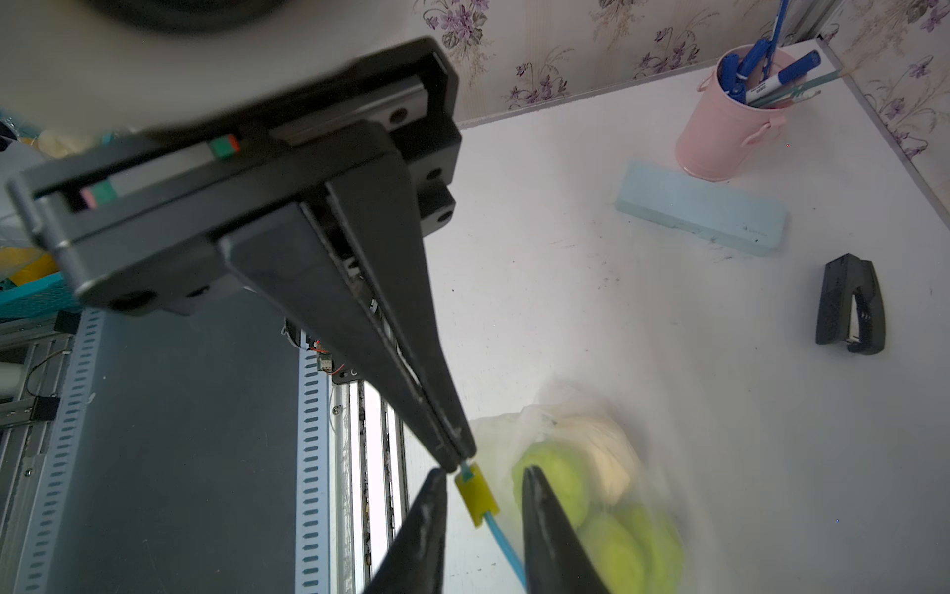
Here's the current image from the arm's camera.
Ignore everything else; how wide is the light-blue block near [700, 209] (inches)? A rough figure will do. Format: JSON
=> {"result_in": 3}
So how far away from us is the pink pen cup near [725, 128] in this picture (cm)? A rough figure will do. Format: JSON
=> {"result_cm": 40}
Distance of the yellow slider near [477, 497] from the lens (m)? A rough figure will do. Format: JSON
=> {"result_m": 0.11}
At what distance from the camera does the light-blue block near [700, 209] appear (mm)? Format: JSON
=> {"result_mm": 437}
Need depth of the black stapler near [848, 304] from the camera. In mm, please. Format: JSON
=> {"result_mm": 371}
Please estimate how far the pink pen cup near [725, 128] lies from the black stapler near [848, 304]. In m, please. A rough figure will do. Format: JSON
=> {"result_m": 0.23}
